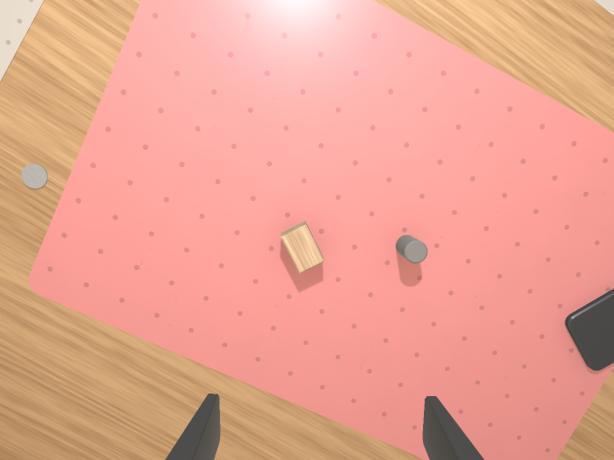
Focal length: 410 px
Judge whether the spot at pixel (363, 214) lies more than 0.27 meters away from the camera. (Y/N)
Y.
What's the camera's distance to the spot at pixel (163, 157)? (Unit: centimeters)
Approximately 39.5 centimeters.
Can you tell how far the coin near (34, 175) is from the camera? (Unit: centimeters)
Close to 39.1 centimeters.
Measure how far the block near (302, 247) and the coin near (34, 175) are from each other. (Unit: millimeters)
They're about 267 millimeters apart.
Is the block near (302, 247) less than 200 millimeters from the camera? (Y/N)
N.
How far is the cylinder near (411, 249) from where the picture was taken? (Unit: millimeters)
382 millimeters or so.
